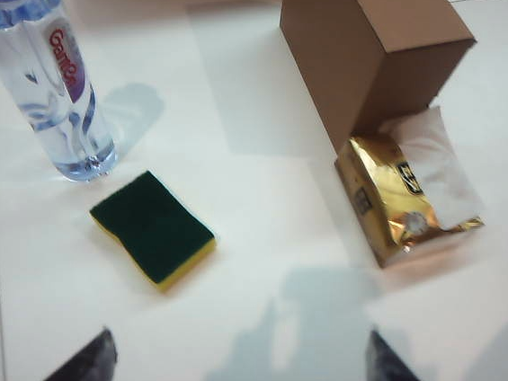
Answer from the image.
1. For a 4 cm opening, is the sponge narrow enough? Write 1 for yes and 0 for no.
0
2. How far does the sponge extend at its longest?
It's 10.4 cm long.
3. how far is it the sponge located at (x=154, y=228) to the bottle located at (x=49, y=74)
Around 16.1 cm.
